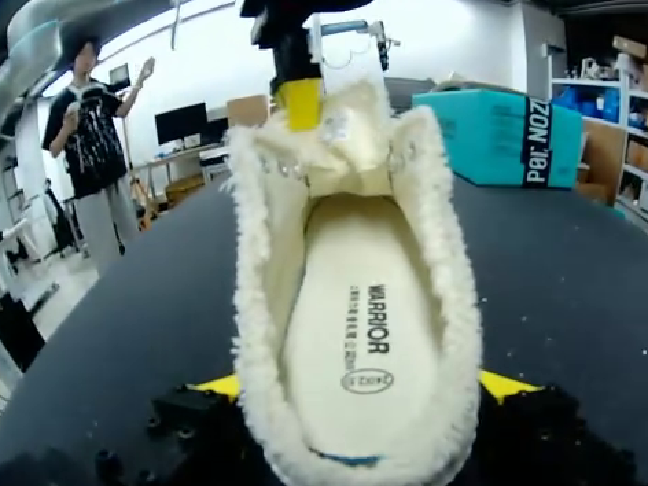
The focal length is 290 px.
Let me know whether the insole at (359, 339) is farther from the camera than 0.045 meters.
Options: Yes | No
Yes
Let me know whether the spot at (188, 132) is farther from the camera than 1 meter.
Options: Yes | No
Yes
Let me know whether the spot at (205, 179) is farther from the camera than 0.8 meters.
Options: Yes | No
Yes
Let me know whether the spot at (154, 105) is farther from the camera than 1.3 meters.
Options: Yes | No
Yes
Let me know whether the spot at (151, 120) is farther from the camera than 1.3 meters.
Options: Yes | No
Yes
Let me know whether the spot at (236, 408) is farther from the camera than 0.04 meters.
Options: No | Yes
Yes
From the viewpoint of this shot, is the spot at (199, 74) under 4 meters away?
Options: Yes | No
Yes
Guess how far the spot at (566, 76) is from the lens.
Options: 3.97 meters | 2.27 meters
2.27 meters
